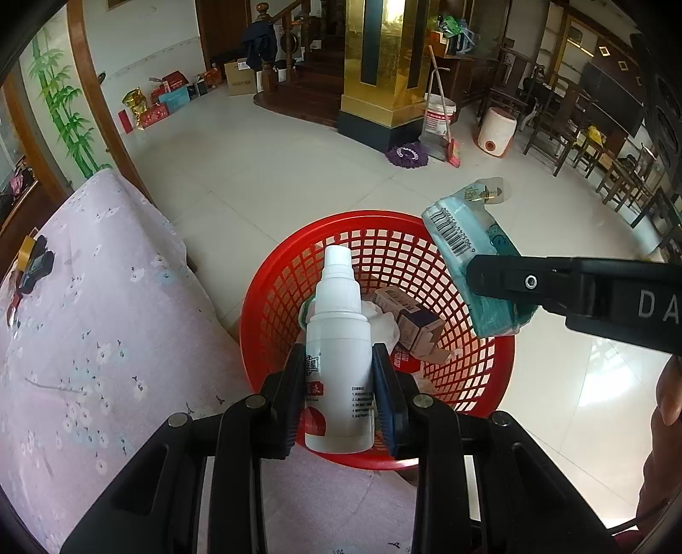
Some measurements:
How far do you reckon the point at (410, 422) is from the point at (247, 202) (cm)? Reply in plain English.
About 150 cm.
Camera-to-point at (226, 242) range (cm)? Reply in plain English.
The point at (226, 242) sits about 122 cm away.
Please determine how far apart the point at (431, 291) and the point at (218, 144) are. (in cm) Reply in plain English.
Close to 220 cm.
